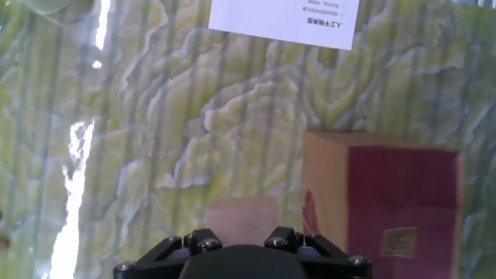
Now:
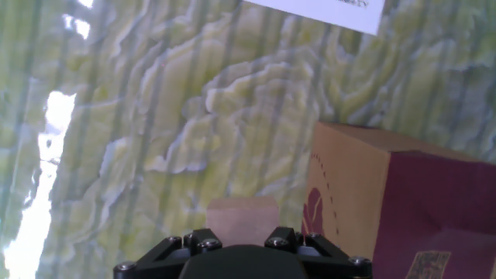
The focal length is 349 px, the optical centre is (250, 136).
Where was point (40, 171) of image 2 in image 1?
[66, 197]
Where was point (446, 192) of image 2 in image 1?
[402, 176]
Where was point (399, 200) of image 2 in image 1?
[363, 186]
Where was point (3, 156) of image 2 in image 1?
[33, 186]
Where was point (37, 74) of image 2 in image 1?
[58, 112]
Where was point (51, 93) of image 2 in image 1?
[72, 126]
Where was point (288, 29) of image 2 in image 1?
[272, 52]
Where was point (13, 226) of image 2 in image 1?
[46, 251]
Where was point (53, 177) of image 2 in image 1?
[79, 202]
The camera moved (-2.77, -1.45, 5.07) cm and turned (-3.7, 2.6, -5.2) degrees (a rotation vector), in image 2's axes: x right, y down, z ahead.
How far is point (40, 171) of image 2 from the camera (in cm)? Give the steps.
In image 1: (66, 197)
Lens distortion: small
Corrected for the turn = (66, 197) rotated by (3.7, -2.6, 5.2) degrees = (43, 157)
Disparity in y = 157 − 171 = -14 px
Pixels from centre = 157 − 136 = 21 px
Depth = (focal length × move down − pixels from centre × move ahead) / disparity = (349 × (-1.45) − 21 × 5.07) / (-14) = (-506.05 − 106.47) / (-14) = -612.52 / (-14) = 43.8 cm
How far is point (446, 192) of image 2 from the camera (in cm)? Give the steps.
In image 1: (402, 176)
Lens distortion: small
Corrected for the turn = (402, 176) rotated by (3.7, -2.6, 5.2) degrees = (380, 165)
Disparity in x = 380 − 446 = -66 px
Pixels from centre = 380 − 250 = 130 px
Depth = (focal length × move right − pixels from centre × move ahead) / disparity = (349 × (-2.77) − 130 × 5.07) / (-66) = (-966.73 − 659.1) / (-66) = -1625.83 / (-66) = 24.6 cm
